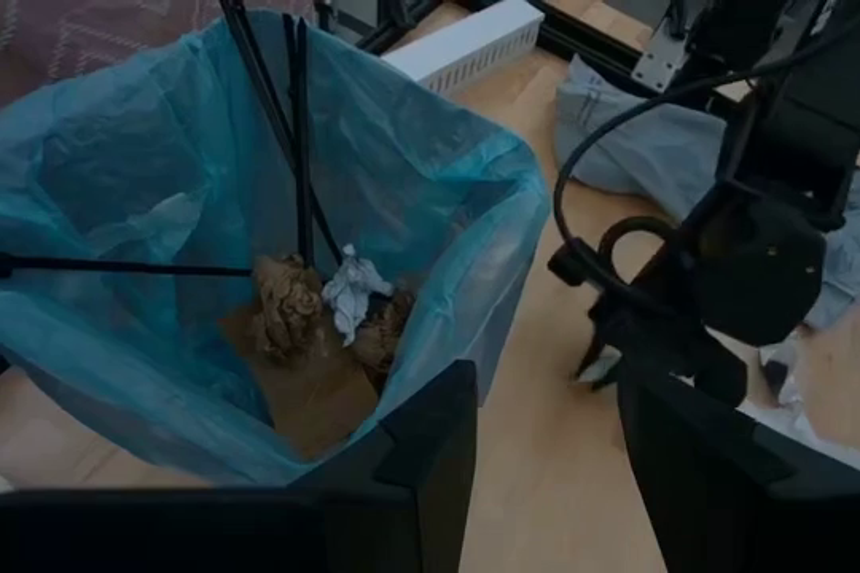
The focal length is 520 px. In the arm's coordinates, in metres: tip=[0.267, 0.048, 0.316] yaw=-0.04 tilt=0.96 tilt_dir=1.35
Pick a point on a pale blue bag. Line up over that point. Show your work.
Pale blue bag: at (144, 177)
Spot straight below the gripper: (409, 558)
Offset right in the picture ≈ -0.162 m
Offset up in the picture ≈ 0.137 m
Picture right, in the arm's axes = (cos(yaw), sin(yaw)) = (cos(-0.04), sin(-0.04)) = (0.999, -0.040)
Picture up, in the arm's axes = (-sin(yaw), cos(yaw)) = (0.040, 0.999)
Move = offset right · picture right + offset up · picture up = -0.162 · (0.999, -0.040) + 0.137 · (0.040, 0.999) = (-0.156, 0.143) m
Target = tip + move = (0.267, 0.048) + (-0.156, 0.143) = (0.111, 0.191) m
Distance to move = √((-0.156)² + 0.143²) = 0.212 m
Lined up before moving (within 0.02 m)? 0.212 ≥ 0.02, so no
